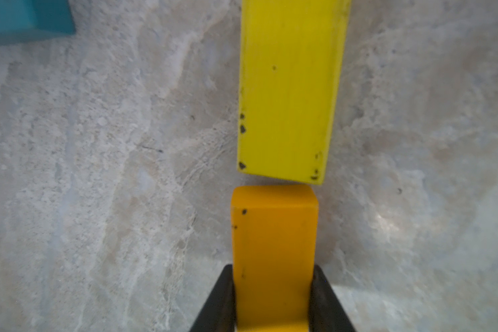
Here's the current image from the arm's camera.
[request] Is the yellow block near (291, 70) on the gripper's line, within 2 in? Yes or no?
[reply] No
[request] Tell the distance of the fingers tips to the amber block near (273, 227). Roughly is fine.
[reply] Roughly 3 cm
